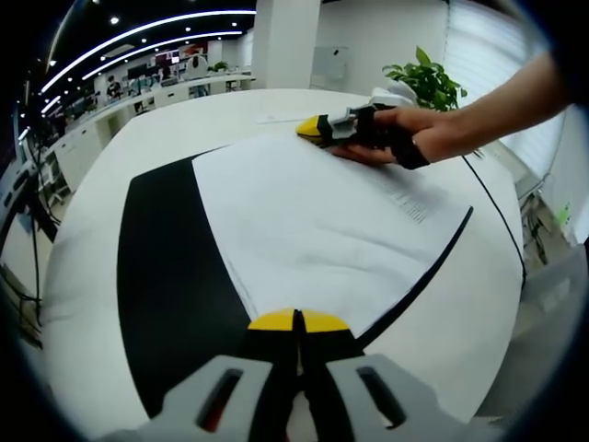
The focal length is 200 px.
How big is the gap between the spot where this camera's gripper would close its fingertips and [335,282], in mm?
36

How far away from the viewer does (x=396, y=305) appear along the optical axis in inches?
5.11

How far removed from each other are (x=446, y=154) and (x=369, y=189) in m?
0.110

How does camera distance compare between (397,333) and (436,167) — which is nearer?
(397,333)

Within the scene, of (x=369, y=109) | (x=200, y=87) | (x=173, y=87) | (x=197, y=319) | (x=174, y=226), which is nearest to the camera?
(x=197, y=319)

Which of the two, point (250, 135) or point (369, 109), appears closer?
point (369, 109)

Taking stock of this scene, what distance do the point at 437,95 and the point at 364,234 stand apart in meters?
0.733

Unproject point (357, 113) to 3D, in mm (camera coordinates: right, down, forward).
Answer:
(80, -142, 220)

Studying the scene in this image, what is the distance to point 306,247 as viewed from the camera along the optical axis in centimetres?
16.0

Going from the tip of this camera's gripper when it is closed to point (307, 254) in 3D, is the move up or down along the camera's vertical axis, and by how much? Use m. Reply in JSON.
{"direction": "up", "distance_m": 0.032}

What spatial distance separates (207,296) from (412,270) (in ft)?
0.553

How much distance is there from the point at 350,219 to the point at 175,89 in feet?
7.417

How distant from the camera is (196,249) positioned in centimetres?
15.1

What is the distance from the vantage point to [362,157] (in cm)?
25.5

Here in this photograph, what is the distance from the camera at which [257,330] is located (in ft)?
0.277

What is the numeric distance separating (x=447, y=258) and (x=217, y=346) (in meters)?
0.233

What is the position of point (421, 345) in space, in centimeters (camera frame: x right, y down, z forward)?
(9.6, 9.7, 10.4)

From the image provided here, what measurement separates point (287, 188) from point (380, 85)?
2.804 meters

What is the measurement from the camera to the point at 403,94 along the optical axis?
0.684 feet

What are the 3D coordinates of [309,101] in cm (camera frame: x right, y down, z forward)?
(4.7, -43.9, 61.7)

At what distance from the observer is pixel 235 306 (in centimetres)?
12.2

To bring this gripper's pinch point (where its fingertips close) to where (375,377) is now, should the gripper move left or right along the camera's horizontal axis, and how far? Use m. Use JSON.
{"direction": "right", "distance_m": 0.024}

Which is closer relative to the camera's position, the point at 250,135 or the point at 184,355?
the point at 184,355

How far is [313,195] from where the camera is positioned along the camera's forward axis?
206mm

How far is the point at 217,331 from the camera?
0.350ft

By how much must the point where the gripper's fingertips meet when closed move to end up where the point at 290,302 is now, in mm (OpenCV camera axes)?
(-8, -2, 10)

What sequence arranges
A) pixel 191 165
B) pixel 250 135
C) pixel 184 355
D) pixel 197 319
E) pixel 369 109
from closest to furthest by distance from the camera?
pixel 184 355 → pixel 197 319 → pixel 369 109 → pixel 191 165 → pixel 250 135
